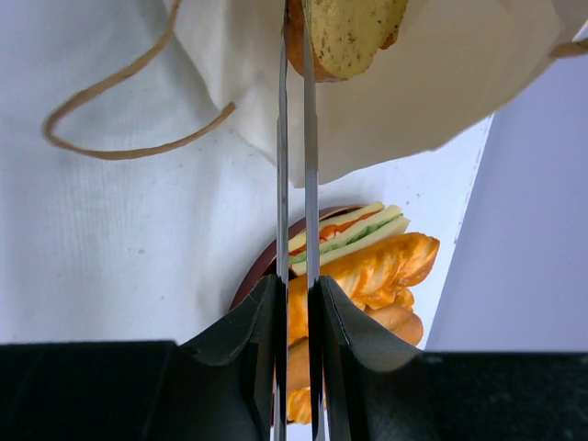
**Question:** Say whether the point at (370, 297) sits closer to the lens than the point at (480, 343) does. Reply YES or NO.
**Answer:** YES

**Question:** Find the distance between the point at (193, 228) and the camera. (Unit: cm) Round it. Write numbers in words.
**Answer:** thirty-one centimetres

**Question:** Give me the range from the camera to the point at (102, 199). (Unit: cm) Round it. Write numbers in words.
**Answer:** twenty-five centimetres

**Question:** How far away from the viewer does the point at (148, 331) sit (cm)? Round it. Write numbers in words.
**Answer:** thirty-one centimetres

